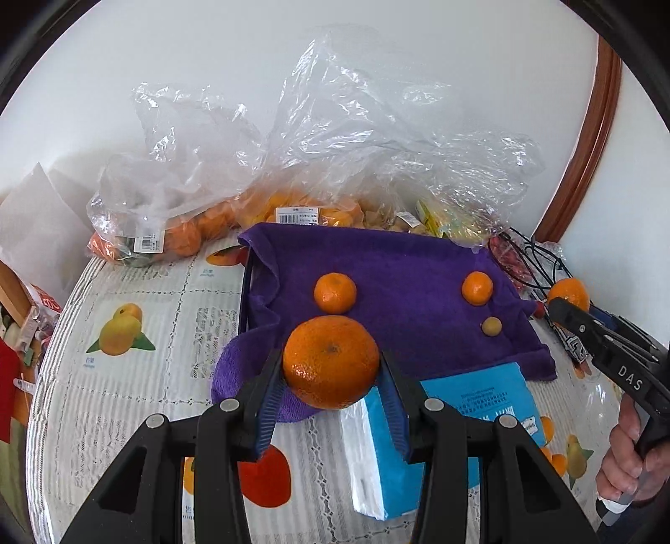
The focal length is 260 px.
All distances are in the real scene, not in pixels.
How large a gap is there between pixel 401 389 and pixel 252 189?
0.274 metres

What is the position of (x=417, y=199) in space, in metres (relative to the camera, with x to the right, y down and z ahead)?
(0.113, -0.120, 0.311)

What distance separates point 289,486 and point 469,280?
0.295m

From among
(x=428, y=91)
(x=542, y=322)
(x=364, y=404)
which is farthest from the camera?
(x=542, y=322)

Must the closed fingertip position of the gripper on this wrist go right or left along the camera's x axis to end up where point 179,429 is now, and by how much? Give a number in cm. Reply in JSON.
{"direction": "left", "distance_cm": 4.9}

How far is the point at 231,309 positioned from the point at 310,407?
128mm

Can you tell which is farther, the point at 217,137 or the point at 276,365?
the point at 217,137

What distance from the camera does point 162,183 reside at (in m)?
0.180

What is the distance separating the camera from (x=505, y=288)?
0.293 m

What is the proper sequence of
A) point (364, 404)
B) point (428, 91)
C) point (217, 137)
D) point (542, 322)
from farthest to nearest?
point (542, 322) → point (428, 91) → point (217, 137) → point (364, 404)

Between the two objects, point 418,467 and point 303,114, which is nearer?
point 418,467

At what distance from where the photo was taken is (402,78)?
21.3cm

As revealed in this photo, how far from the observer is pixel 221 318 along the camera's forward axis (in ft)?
0.760

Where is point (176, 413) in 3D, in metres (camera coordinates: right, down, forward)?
(-0.122, 0.097, 0.160)

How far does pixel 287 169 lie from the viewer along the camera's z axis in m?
0.203

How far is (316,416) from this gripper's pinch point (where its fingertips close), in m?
0.084

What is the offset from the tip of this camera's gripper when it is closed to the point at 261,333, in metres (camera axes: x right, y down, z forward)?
(-0.056, 0.000, 0.069)

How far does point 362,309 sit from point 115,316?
0.270 meters

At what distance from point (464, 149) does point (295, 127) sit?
179mm

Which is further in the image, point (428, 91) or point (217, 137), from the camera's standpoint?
point (428, 91)

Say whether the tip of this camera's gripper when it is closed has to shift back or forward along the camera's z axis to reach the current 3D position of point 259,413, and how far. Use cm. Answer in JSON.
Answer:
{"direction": "back", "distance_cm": 5.9}

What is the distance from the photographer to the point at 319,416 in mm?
185

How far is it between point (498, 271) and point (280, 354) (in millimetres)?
326

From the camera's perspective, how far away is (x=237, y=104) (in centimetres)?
16.2

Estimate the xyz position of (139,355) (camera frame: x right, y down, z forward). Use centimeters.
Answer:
(-17.6, 6.0, 18.4)

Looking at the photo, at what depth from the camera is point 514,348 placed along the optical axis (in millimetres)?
254

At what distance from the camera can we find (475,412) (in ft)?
0.458
